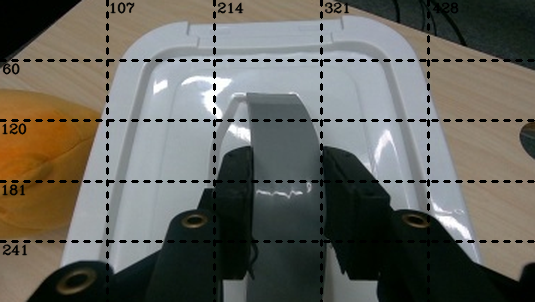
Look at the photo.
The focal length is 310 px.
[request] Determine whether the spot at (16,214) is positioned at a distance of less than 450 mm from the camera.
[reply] Yep.
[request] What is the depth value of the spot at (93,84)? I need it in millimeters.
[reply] 332 mm.
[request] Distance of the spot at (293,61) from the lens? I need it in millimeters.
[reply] 178 mm.
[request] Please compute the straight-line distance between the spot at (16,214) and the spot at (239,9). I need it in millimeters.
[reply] 317 mm.
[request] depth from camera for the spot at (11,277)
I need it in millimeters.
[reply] 248 mm.
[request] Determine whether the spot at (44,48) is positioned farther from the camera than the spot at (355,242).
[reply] Yep.
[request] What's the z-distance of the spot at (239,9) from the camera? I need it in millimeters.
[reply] 380 mm.
